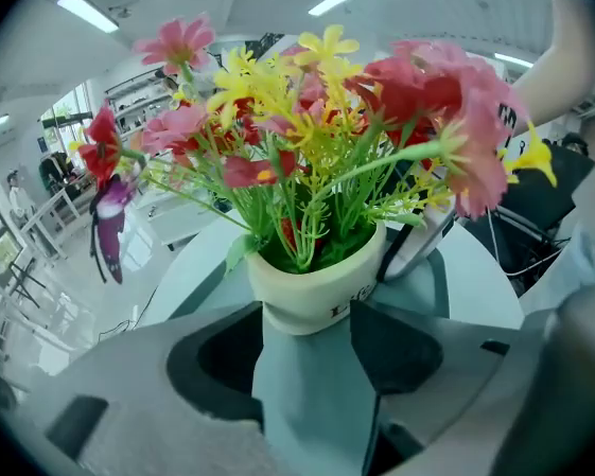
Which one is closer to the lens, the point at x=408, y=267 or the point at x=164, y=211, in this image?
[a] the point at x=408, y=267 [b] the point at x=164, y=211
a
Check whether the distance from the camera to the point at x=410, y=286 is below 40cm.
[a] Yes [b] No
a
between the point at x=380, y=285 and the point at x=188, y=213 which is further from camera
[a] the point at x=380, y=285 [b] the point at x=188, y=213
b
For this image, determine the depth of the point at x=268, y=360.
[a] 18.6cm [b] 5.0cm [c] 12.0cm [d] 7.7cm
c
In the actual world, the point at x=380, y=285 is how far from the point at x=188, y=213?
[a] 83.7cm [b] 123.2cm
b
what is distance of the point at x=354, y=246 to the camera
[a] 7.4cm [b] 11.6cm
b
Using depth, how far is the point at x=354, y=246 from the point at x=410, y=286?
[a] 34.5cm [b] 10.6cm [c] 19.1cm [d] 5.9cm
b
